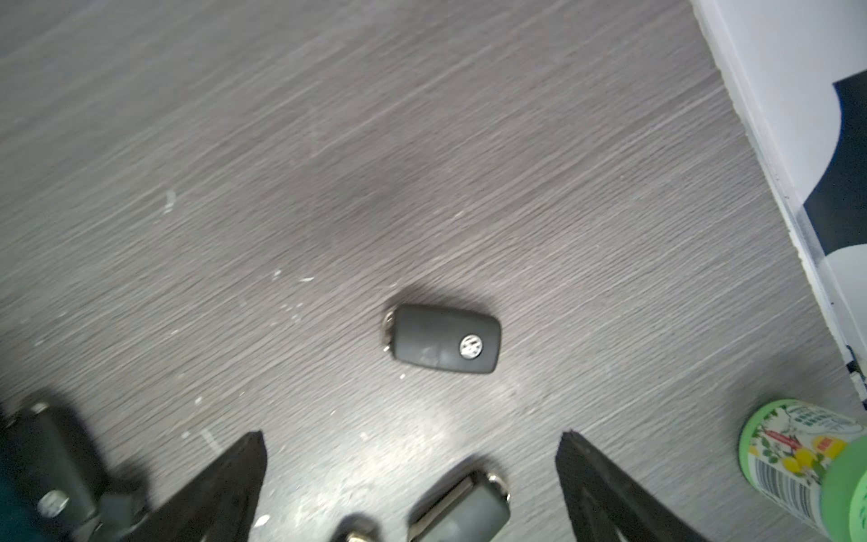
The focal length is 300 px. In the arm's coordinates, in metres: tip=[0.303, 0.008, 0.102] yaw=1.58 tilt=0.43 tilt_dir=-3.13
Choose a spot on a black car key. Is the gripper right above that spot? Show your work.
Black car key: pixel (438, 337)
Going straight down, the gripper lands at: (423, 362)
Gap right in the image: about 0.008 m
Gap up in the image: about 0.014 m
Image right, in the arm's axes = (cos(yaw), sin(yaw)) = (cos(1.58), sin(1.58)) = (-0.009, 1.000)
Image up, in the arm's axes = (-sin(yaw), cos(yaw)) = (-1.000, -0.009)
Move = gap right * image right + gap up * image up = 0.008 * (-0.009, 1.000) + 0.014 * (-1.000, -0.009) = (-0.014, 0.008) m
New position = tip + move = (0.303, 0.008) + (-0.014, 0.008) = (0.289, 0.016) m
Length of the move = sqrt((-0.014)^2 + 0.008^2) = 0.016 m
Lined up (within 0.02 m)? 0.016 < 0.02, so yes
